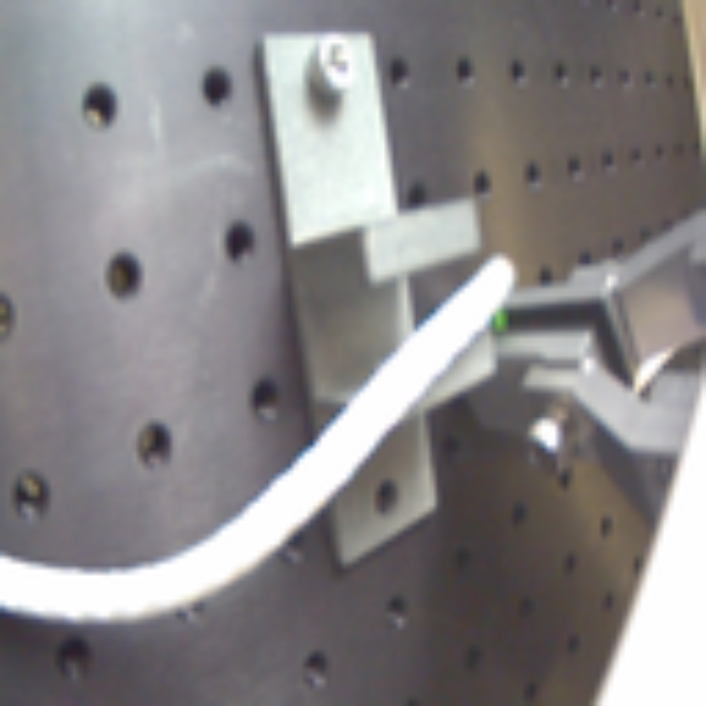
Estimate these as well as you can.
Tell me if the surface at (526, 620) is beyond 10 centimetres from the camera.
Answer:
yes
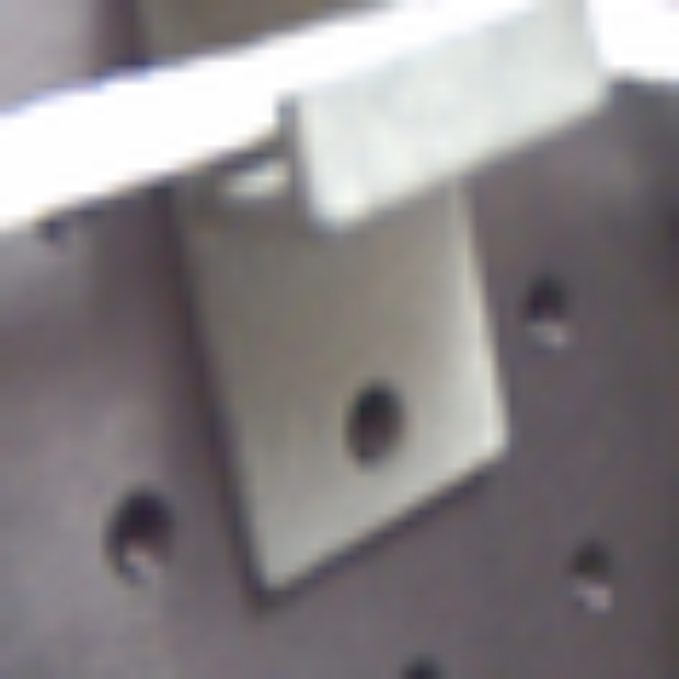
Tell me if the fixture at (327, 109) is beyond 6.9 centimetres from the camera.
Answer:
yes
